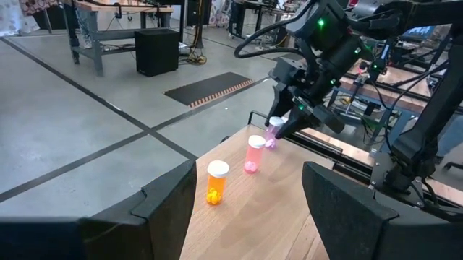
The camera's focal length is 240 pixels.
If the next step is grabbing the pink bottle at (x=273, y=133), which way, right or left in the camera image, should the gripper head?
Right.
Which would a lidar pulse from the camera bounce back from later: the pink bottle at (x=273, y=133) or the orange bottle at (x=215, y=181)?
The pink bottle.
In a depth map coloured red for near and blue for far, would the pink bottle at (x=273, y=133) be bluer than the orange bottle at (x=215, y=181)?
Yes.
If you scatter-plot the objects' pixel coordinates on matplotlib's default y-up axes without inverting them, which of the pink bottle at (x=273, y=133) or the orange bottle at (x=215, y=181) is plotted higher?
The orange bottle.
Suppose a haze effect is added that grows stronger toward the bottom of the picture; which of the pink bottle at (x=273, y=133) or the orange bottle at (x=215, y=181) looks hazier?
The orange bottle.
